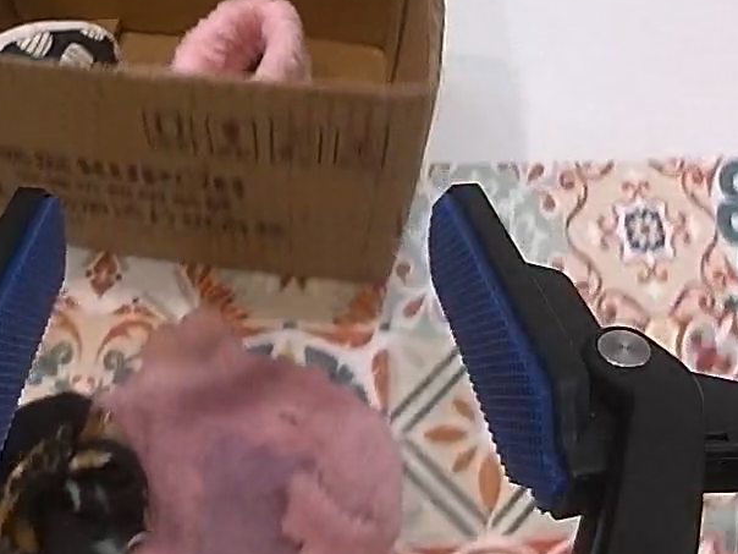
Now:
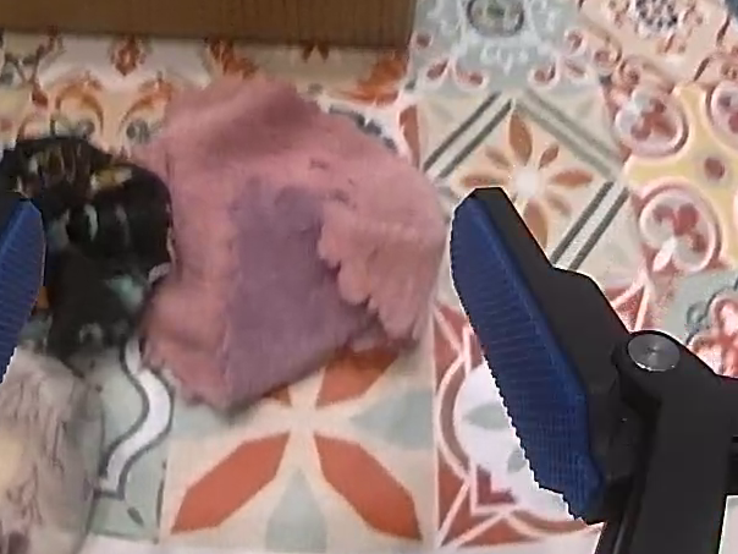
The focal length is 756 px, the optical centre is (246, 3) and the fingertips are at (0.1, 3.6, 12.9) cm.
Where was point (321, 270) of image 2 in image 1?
[285, 539]
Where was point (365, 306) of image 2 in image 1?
out of view
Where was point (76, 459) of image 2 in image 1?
out of view
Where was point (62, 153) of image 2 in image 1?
[45, 450]
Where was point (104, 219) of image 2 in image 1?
[86, 496]
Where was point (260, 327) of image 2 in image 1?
out of view
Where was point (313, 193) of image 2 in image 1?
[281, 456]
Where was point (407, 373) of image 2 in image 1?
out of view
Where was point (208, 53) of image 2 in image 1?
[184, 275]
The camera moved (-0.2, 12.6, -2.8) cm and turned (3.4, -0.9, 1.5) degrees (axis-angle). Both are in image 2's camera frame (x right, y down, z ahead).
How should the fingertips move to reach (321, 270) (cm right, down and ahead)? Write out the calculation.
In image 1: (285, 539)
Lens distortion: too large to triangulate
Estimated depth ≈ 25.7 cm
Right of the camera ≈ 2.7 cm
Down from the camera ≈ 9.5 cm
Offset = (right, down, depth) − fingertips = (2.7, 9.5, 25.7) − (0.1, 3.6, 12.9) = (2.6, 5.9, 12.8) cm
Would closing now pinch that exact spot? no
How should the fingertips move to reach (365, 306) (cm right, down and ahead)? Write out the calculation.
In image 1: out of view, so can't triangulate
Estimated depth ≈ 24.2 cm
Right of the camera ≈ 4.1 cm
Down from the camera ≈ 10.4 cm
Offset = (right, down, depth) − fingertips = (4.1, 10.4, 24.2) − (0.1, 3.6, 12.9) = (4.0, 6.8, 11.3) cm
Would closing now pinch that exact spot? no
